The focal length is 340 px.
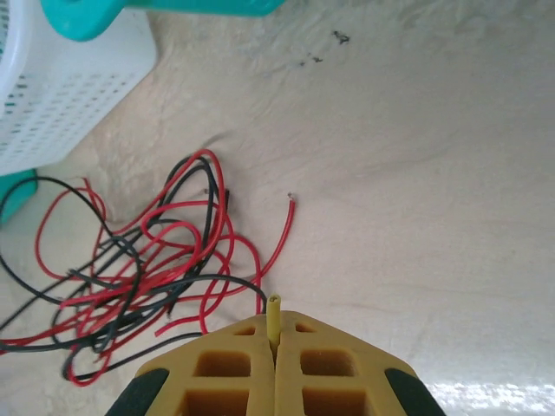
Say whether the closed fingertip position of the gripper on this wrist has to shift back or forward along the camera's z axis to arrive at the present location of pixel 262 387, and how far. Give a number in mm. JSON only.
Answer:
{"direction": "back", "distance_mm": 35}

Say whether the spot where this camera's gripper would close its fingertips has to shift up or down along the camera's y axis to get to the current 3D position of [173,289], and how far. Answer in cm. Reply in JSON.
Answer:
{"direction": "down", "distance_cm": 2.5}

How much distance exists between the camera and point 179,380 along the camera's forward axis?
6.0cm

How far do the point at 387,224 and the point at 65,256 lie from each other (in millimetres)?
368

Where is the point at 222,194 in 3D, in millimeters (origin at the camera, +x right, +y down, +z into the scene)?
(-33, -7, 216)

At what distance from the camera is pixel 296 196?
0.653 feet

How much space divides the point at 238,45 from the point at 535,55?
15.6 centimetres

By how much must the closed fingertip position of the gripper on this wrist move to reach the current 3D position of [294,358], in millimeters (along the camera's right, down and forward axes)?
(3, -4, -26)

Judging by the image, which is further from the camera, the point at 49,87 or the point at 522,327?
the point at 49,87

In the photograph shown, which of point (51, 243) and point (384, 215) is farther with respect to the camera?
point (51, 243)

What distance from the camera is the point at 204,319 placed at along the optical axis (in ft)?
0.828

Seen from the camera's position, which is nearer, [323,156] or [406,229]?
[406,229]

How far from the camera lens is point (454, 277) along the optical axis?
15.3 centimetres

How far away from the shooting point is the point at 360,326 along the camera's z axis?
0.597ft

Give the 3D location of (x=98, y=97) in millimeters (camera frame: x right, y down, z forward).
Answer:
(-133, -82, 255)

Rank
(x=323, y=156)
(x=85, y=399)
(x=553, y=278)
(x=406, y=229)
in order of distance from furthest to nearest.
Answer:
(x=85, y=399) > (x=323, y=156) > (x=406, y=229) > (x=553, y=278)

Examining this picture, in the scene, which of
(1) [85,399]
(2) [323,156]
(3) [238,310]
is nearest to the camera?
(2) [323,156]

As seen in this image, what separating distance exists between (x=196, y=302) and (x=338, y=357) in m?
0.204

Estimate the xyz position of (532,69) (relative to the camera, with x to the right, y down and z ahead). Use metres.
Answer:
(0.100, -0.053, 0.131)

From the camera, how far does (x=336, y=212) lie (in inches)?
7.28

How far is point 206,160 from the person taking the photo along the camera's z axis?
0.773ft

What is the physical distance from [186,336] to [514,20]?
274 mm

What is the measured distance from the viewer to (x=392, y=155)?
16.5 cm

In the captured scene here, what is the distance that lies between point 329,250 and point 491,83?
0.107 meters

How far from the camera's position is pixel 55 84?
0.676 feet

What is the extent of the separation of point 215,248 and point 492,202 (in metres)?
0.167

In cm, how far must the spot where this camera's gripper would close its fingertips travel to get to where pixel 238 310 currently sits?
14.6
